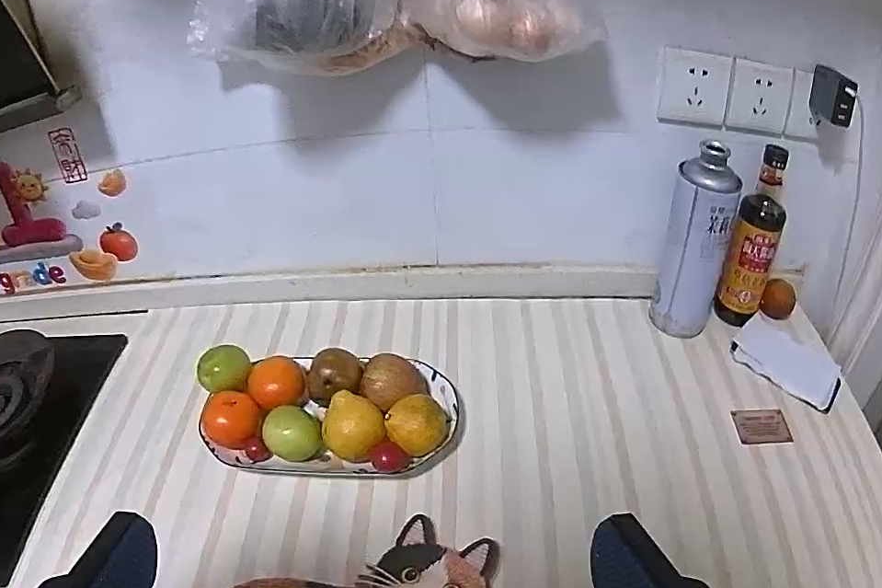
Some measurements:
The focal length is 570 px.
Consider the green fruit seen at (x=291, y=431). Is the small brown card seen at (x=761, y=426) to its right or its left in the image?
right
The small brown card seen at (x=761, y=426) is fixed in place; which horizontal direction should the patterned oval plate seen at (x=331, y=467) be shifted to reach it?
right
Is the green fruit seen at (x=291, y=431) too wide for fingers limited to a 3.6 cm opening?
yes
